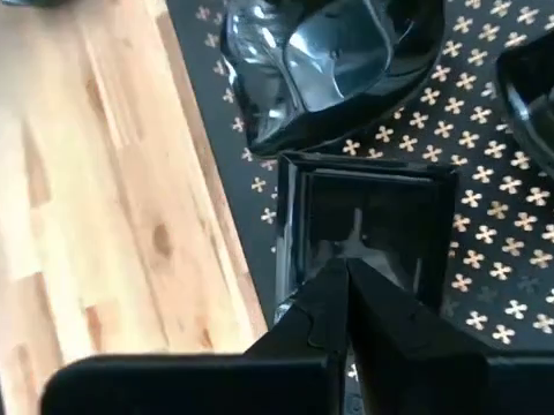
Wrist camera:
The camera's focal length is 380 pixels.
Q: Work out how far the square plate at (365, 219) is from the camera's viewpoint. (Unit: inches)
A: 5.5 in.
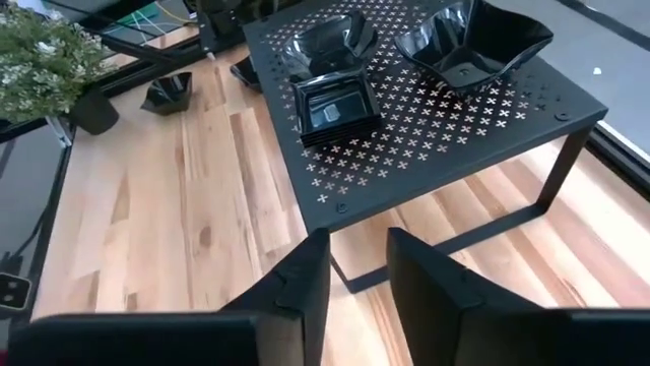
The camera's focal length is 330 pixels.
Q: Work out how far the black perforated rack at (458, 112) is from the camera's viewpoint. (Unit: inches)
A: 10.2 in.
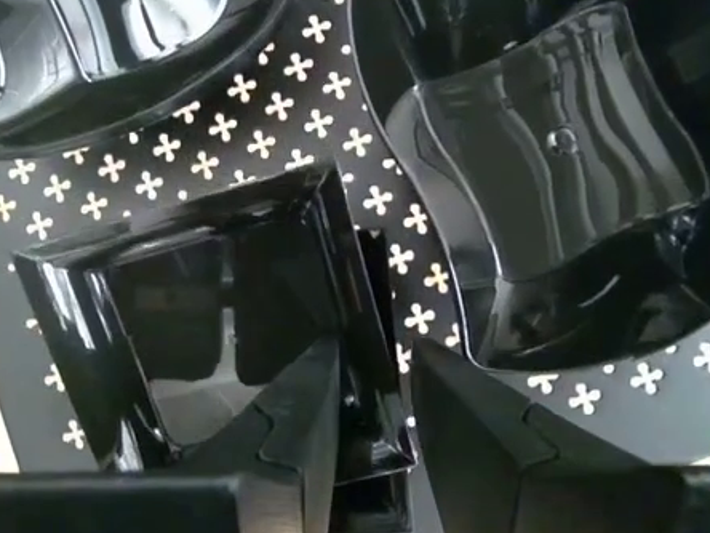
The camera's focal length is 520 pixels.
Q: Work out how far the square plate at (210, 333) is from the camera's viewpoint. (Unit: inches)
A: 4.8 in.
